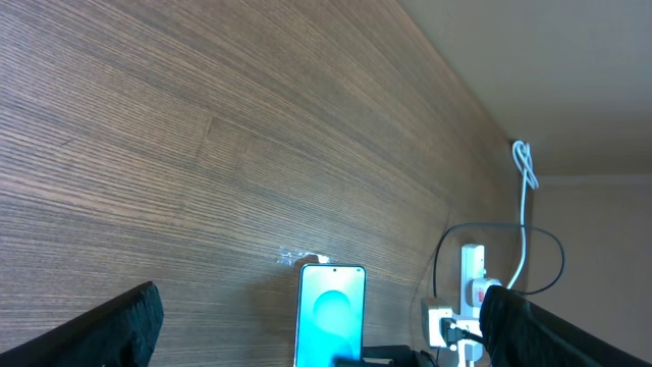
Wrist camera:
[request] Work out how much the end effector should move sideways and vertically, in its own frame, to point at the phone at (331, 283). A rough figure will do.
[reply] 1 cm to the right; 17 cm down
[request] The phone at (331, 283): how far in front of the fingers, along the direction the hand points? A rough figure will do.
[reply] 19 cm
